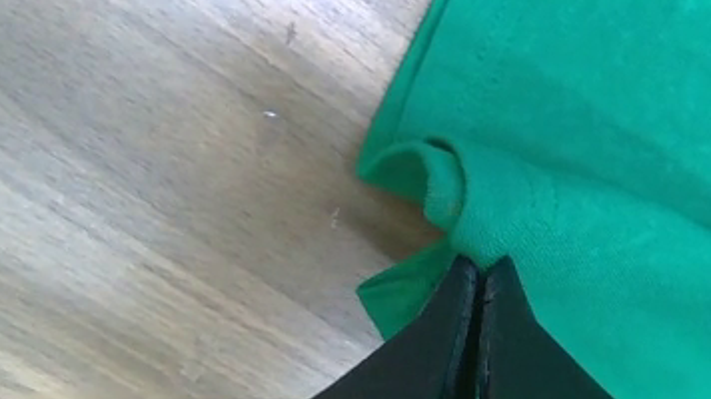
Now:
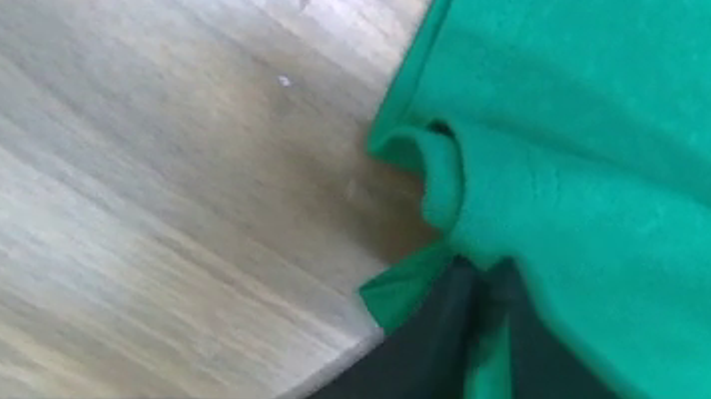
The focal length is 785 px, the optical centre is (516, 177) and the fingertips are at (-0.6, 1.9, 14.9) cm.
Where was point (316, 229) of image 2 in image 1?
[301, 258]
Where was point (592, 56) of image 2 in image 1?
[569, 90]
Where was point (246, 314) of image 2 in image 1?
[231, 338]
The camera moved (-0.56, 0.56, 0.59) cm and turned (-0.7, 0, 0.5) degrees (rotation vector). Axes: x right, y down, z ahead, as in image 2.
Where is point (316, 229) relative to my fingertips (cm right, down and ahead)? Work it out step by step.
Same point in image 1: (301, 258)
Lens distortion: small
With the camera's turn undone = (301, 258) rotated by (0.7, 0, -0.5) degrees = (302, 250)
Disparity in y = 250 - 229 = 21 px
Pixels from centre = 250 - 177 = 73 px
Depth = (focal length * move down - pixels from centre * move ahead) / disparity = (785 * 0.56 - 73 * 0.59) / 21 = (439.6 - 43.07) / 21 = 396.53 / 21 = 18.9 cm
Right of the camera = (x - centre x) * depth / focal length = (316 - 516) * 18.9 / 785 = -4.8 cm
Down from the camera = (y - centre y) * depth / focal length = (229 - 177) * 18.9 / 785 = 1.3 cm
Offset = (right, down, depth) - fingertips = (-4.8, 1.3, 18.9) - (-0.6, 1.9, 14.9) = (-4.2, -0.6, 4.0) cm
Between the fingers? no
